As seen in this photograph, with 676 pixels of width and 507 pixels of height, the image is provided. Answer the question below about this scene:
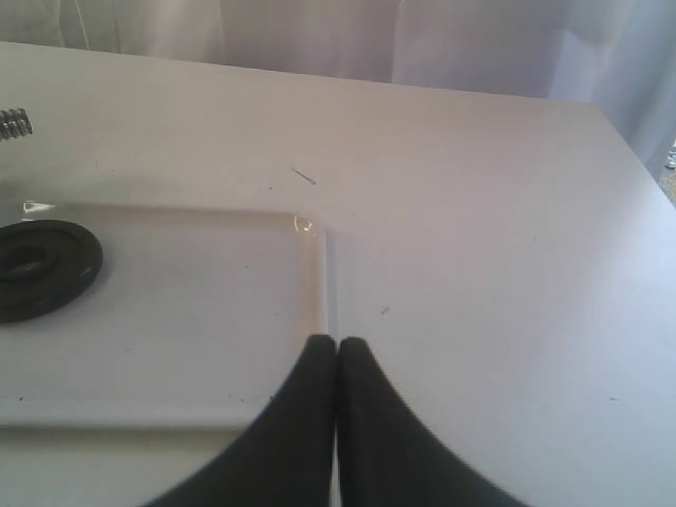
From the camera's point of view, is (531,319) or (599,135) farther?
(599,135)

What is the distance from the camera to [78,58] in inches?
27.92

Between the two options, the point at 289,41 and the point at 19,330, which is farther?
the point at 289,41

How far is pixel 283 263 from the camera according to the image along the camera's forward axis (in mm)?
377

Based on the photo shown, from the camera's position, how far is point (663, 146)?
0.724 meters

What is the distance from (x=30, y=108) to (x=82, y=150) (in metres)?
0.129

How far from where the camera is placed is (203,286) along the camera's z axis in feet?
1.166

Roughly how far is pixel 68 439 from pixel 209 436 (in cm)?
7.1

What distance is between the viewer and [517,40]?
677mm

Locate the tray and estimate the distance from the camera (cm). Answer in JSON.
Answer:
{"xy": [211, 318], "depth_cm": 33.2}

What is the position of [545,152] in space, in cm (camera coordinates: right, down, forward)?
(21.7, -8.1, 54.6)

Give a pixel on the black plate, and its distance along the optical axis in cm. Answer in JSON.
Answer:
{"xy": [37, 270], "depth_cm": 35.5}

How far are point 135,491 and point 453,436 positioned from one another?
15.8 centimetres

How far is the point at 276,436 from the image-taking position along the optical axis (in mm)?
76

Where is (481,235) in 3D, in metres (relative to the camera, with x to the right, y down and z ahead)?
(0.116, 0.004, 0.418)

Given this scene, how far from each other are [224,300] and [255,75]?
16.42 inches

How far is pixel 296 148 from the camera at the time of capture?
1.718ft

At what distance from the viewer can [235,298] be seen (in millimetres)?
347
